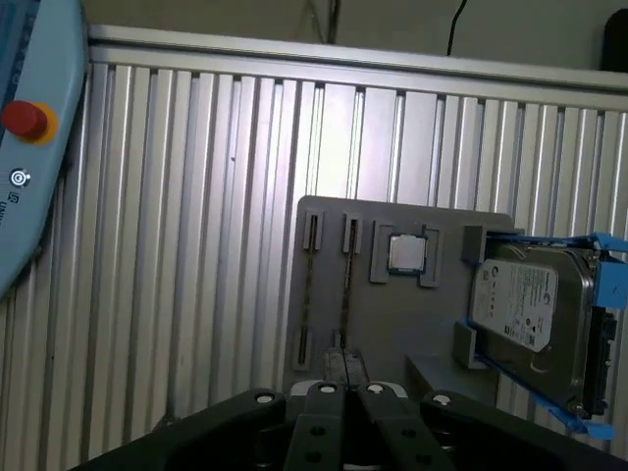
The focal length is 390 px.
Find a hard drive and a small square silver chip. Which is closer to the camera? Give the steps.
Hard drive: pixel (530, 313), depth ≈ 27.4 cm
Small square silver chip: pixel (406, 254), depth ≈ 35.6 cm
Comparison: 27.4 < 35.6
Closer: hard drive
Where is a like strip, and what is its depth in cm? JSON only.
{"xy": [307, 293], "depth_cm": 36.3}
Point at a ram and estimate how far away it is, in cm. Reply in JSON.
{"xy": [345, 286], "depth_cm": 36.4}
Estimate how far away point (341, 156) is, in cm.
37.1
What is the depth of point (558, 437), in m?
0.084
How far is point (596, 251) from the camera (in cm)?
22.5
